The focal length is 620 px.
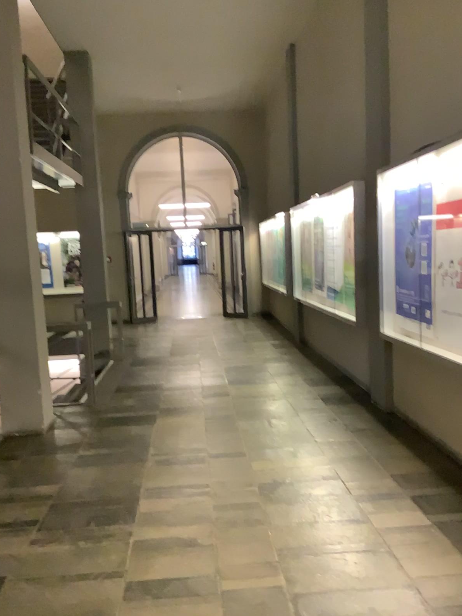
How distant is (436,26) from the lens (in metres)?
4.43

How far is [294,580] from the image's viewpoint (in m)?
2.88

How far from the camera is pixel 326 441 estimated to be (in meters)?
4.86

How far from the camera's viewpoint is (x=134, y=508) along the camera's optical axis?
12.4 ft

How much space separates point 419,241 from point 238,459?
218 centimetres

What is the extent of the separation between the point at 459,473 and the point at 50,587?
2.70 m

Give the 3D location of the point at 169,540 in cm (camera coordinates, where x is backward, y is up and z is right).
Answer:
(-335, -128, -34)

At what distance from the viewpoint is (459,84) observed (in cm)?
408

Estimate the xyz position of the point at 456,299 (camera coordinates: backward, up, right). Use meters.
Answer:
(-4.14, 0.06, 1.51)

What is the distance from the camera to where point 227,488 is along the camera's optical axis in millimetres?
4058

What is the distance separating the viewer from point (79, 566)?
311cm

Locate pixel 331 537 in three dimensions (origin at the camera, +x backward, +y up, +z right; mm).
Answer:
(-3297, -1239, 544)

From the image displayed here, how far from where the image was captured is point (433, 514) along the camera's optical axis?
3.54 m

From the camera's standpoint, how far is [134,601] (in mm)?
2771
